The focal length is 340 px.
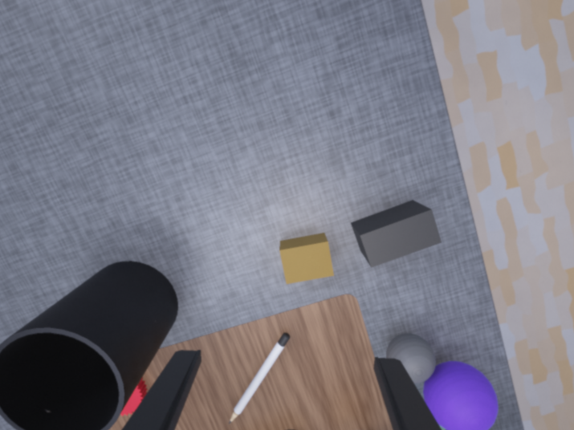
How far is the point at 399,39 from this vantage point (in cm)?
25.6

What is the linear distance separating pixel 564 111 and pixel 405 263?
3.360 ft

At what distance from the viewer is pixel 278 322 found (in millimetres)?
308

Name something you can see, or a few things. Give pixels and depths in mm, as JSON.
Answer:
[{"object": "ball", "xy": [413, 355], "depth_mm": 277}, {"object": "block", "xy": [306, 258], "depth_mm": 268}, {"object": "mug", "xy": [73, 371], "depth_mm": 258}, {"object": "pen", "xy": [260, 375], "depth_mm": 312}]

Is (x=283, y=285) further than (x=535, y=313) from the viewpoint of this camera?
No

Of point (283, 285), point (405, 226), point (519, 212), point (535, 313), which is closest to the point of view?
point (405, 226)

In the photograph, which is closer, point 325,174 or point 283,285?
point 325,174

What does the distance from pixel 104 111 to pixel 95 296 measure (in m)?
0.140

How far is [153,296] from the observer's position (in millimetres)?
266

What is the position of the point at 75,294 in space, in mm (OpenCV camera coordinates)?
(-143, 54, 234)

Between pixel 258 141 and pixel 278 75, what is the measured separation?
5.1 centimetres

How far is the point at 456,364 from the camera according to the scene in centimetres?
29.3

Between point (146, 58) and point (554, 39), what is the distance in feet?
3.706

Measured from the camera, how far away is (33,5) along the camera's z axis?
0.819 feet

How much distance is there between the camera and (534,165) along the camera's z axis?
1.013 meters

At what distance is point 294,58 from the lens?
0.259 meters

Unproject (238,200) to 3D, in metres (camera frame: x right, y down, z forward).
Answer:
(-0.040, -0.012, 0.283)

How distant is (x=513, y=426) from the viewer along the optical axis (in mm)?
335
